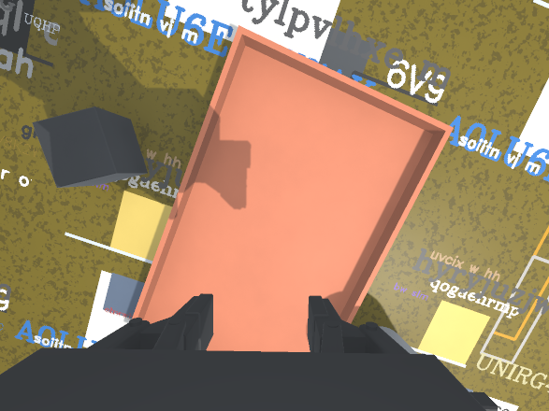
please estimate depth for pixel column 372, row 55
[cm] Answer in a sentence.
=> Pixel column 372, row 55 appears at a camera distance of 23.3 centimeters.
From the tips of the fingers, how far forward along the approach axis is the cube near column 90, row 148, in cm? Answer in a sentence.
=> Depth-wise, along the approach, the cube near column 90, row 148 lies in front of the fingers by 7.3 centimeters.
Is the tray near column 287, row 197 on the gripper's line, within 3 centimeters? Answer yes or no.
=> No
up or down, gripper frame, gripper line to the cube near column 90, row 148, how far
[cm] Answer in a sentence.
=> Looking through the wrist camera, the vertical separation between the gripper's forward line and the cube near column 90, row 148 is 9.5 centimeters up.
